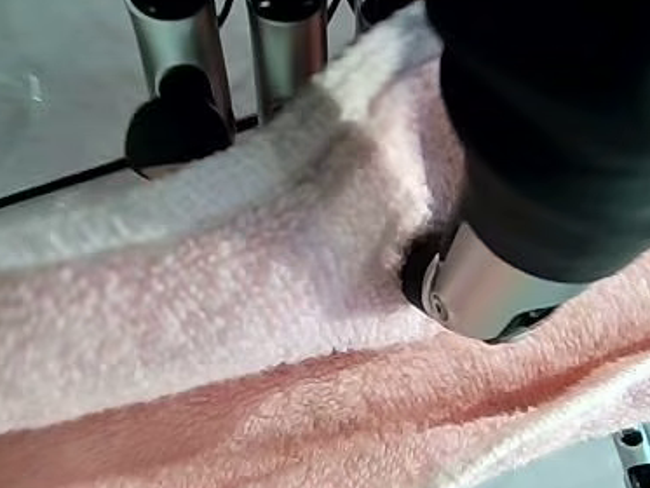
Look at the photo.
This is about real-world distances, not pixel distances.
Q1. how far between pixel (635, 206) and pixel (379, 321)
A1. 85 millimetres.

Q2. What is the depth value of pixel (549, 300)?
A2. 91 millimetres.

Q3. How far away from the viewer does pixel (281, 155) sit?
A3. 130 millimetres.

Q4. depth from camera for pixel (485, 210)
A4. 79 millimetres.

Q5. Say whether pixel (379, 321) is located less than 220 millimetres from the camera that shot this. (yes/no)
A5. Yes.

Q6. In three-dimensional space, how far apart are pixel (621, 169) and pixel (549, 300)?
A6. 39 millimetres.

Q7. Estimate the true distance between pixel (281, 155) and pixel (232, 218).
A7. 20 millimetres.

